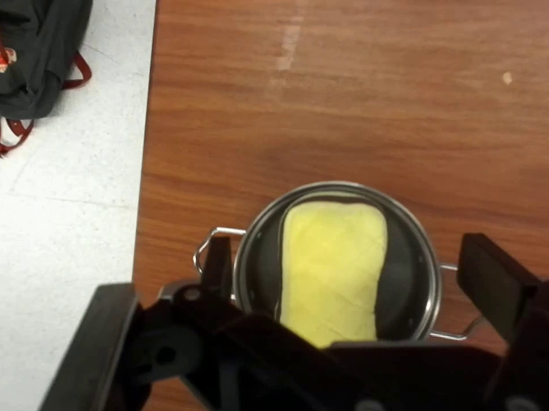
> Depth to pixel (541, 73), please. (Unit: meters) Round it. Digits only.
0.21
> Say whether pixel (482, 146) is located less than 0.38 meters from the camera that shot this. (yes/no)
Yes.
